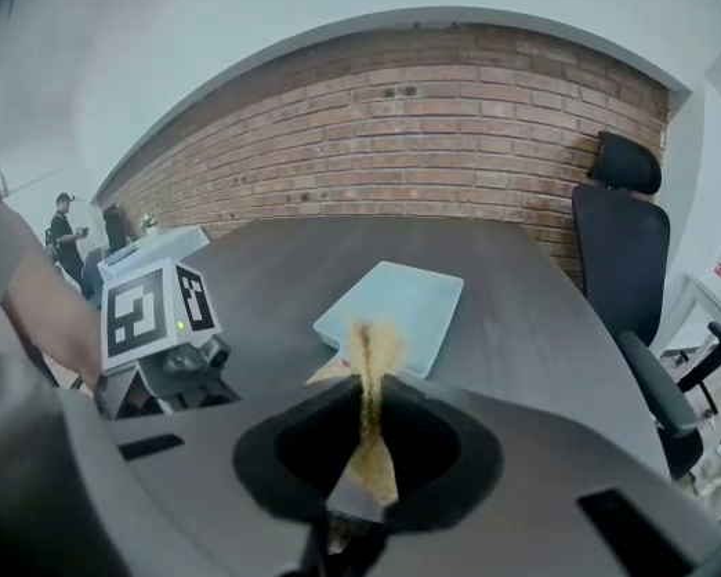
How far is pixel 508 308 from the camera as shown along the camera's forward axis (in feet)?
1.014

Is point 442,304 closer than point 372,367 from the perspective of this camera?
No

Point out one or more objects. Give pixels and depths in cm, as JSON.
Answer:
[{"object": "scrubber", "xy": [376, 338], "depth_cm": 11.8}]

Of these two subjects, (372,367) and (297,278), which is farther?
(297,278)

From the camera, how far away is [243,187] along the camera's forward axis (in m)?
0.885

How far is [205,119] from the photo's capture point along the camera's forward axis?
0.724 meters

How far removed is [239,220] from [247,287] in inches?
30.52

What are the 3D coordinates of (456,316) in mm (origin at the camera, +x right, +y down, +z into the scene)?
(151, 46, 313)

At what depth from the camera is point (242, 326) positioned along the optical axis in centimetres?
34.2

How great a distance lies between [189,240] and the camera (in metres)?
1.048

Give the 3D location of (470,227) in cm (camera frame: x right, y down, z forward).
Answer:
(35.6, -19.7, 61.0)

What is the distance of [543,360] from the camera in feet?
0.725

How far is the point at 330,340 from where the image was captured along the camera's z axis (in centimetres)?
28.0

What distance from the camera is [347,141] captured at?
25.67 inches

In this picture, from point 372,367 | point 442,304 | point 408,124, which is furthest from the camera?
point 408,124

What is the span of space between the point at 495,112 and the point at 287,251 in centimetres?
78.1

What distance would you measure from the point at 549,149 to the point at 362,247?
70.6 centimetres

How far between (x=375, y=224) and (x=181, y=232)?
1.204m
